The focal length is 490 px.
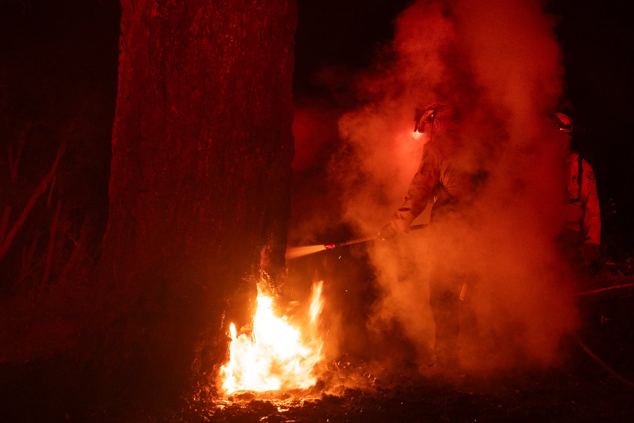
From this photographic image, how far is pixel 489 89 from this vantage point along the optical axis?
17.2 feet

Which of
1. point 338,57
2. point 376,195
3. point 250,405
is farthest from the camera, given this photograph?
point 338,57

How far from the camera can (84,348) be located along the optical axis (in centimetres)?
325

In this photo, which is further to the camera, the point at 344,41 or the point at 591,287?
the point at 344,41

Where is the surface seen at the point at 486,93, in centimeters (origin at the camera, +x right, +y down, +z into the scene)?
(183, -128, 524)

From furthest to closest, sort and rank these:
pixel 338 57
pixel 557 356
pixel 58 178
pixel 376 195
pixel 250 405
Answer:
1. pixel 58 178
2. pixel 338 57
3. pixel 376 195
4. pixel 557 356
5. pixel 250 405

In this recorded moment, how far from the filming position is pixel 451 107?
4.67 metres

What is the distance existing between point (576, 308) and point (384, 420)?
287 centimetres

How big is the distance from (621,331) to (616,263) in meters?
4.28

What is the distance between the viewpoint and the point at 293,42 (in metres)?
3.82

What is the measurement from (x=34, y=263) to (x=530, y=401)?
33.0 ft

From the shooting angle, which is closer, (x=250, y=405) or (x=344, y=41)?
(x=250, y=405)

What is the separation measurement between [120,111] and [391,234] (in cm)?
255

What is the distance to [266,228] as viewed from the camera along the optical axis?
3643 mm

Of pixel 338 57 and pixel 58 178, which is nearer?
pixel 338 57

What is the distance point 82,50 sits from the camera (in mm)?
8760

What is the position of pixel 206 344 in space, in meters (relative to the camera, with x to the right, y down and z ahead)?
(-0.75, 0.91, 3.40)

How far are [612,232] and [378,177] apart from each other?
6260 millimetres

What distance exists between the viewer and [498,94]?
17.1 ft

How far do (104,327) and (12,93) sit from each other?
23.4 ft

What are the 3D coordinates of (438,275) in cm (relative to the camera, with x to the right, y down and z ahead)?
(112, 59, 451)

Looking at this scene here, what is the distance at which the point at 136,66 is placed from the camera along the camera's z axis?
337cm

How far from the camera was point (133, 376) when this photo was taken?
318cm
